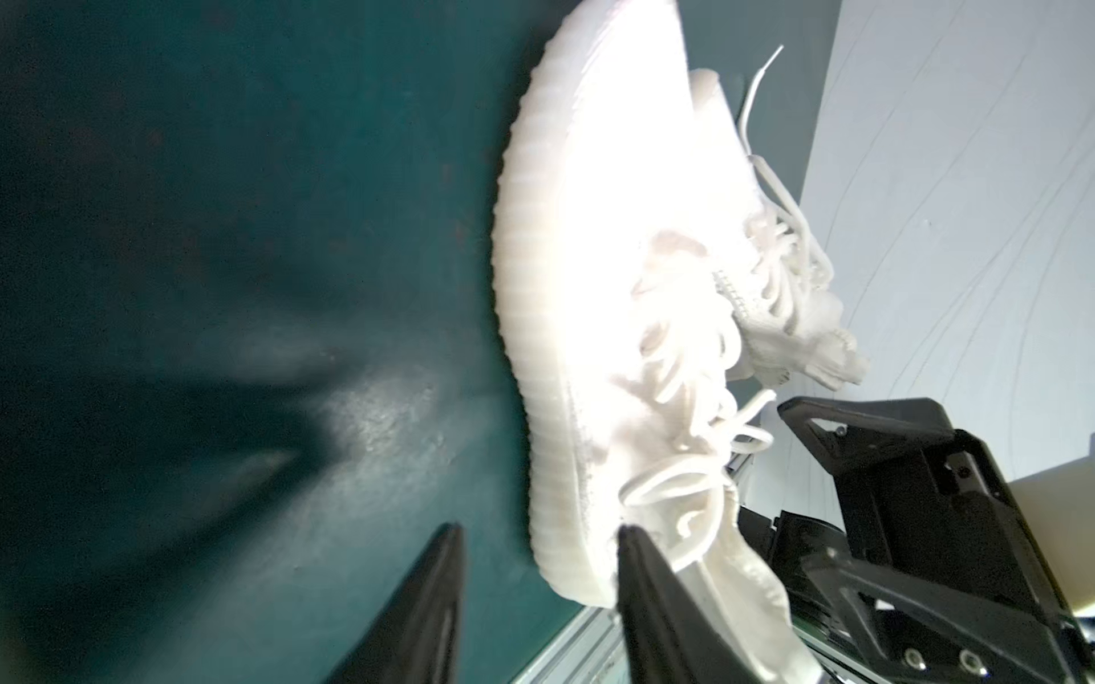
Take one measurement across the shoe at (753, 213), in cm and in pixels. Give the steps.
True size ≈ 18.4 cm
Opposite edges: (713, 72), (798, 371)
Apparent size = sqrt((798 - 713)^2 + (371 - 72)^2) = 311 px
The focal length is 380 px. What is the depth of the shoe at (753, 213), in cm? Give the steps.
Distance from the camera = focal length * true size / apparent size = 380 * 18.4 / 311 = 22.5 cm
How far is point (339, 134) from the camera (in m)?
0.088
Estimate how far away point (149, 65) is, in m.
0.064
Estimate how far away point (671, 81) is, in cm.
13.5
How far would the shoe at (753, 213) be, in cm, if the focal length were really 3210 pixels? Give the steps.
Distance from the camera = focal length * true size / apparent size = 3210 * 18.4 / 311 = 189.9 cm
